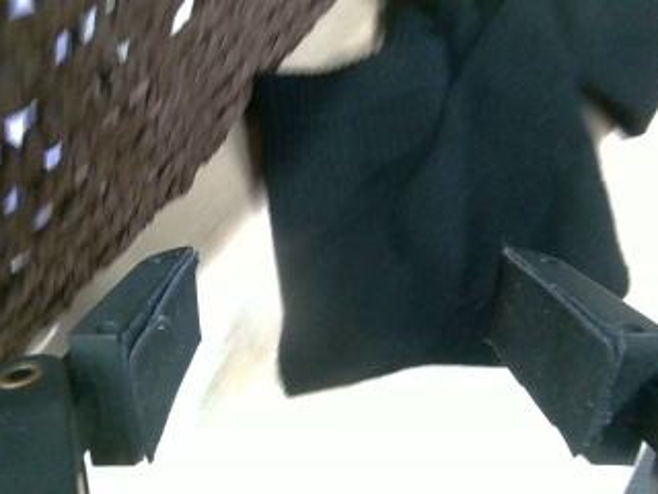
1. Could you work out the distance between point [9, 334] and the black cloth at [441, 206], in meters?
Approximately 0.131 metres.
2. Camera-to-point [35, 371] range, in meters?
The depth is 0.062 metres.
3. Checking: how far is point [317, 305] from my camera right now, in meters?
0.145 metres.
4. Point [459, 33] vs point [9, 334]: is the first one nearer the camera? Write 1 for yes and 0 for no.
0
5. Give the depth of the black cloth at [441, 206] relative to the camera. Report lengths in meters.
I'd estimate 0.147 metres.
6. distance camera point [412, 31]
Report lengths in meters.
0.159 metres.
7. How far into the scene is point [426, 256], counting from the camera, in meters?
Estimated at 0.147 metres.
8. how far away is point [550, 227] from the camera in this shot
Report lengths in meters.
The depth is 0.150 metres.
